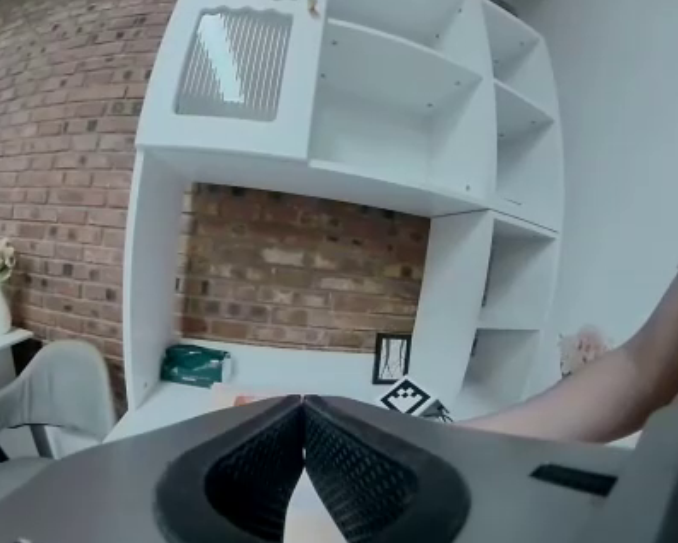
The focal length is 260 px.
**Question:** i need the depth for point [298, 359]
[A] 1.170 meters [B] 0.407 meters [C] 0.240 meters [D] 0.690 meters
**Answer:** [D]

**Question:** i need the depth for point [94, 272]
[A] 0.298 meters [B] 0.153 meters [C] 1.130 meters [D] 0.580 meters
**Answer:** [D]

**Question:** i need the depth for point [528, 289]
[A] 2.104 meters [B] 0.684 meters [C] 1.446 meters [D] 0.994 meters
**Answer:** [B]

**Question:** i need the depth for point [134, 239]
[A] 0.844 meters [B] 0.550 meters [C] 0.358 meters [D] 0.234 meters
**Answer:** [C]

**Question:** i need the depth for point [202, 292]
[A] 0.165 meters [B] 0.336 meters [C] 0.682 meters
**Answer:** [C]

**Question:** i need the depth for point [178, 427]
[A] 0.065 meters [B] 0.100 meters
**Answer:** [A]

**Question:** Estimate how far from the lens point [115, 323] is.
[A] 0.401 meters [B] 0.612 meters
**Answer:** [B]

